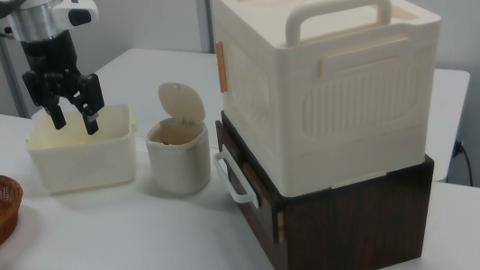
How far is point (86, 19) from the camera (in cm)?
80.5
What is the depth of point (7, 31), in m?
0.812
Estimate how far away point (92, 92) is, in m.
0.844
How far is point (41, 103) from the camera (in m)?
0.921
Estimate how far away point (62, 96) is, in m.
0.878
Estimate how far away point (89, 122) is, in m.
0.888
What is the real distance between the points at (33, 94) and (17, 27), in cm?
14.6
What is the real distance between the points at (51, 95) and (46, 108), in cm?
2.6
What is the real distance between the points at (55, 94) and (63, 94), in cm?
2.7
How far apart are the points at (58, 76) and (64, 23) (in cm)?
9.1
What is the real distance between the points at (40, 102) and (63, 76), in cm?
9.4
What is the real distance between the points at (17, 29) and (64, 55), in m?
0.075
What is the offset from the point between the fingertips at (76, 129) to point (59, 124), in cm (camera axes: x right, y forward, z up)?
-3.2, 1.3, 0.9
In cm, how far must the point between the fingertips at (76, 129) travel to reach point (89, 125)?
4.7
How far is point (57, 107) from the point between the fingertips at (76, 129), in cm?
5.0
